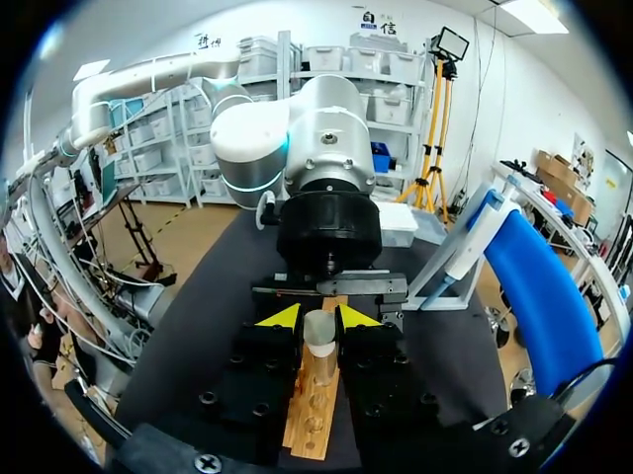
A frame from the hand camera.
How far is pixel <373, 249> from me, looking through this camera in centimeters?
12.2
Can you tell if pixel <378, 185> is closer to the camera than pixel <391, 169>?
no
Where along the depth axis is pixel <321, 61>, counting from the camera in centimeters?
124.9
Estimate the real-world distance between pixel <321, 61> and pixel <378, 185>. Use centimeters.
137.4
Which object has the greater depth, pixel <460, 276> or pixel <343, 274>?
pixel <460, 276>
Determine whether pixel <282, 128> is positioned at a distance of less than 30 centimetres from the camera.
yes
